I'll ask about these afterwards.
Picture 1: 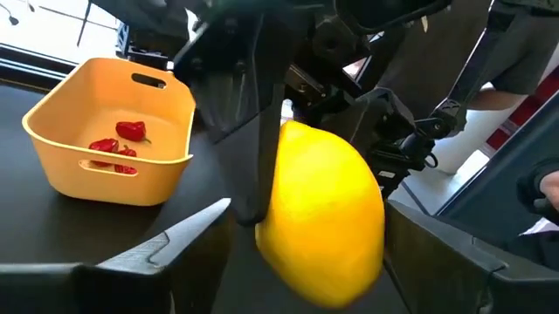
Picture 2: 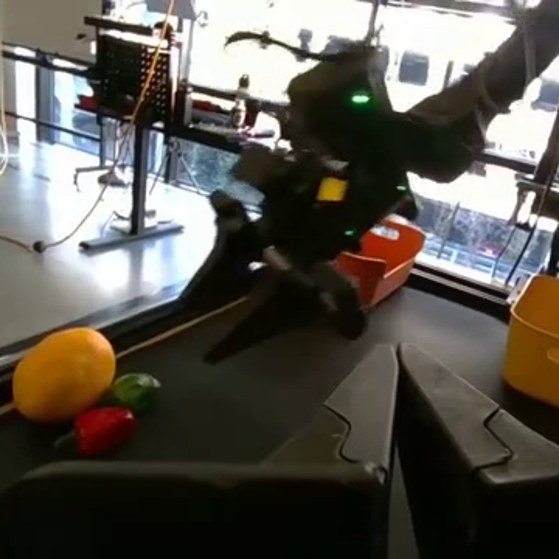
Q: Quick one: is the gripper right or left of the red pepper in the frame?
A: right
